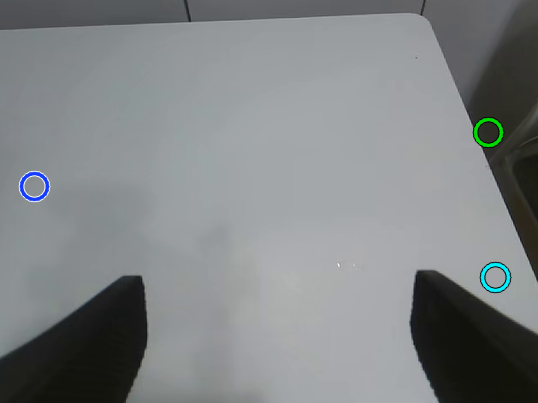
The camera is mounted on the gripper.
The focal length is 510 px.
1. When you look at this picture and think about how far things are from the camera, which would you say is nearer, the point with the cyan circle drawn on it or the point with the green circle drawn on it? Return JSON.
{"result": "point with the cyan circle drawn on it"}
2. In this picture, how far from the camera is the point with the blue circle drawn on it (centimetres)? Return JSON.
{"result_cm": 46.8}
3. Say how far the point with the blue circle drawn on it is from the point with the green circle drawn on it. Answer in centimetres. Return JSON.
{"result_cm": 73.2}
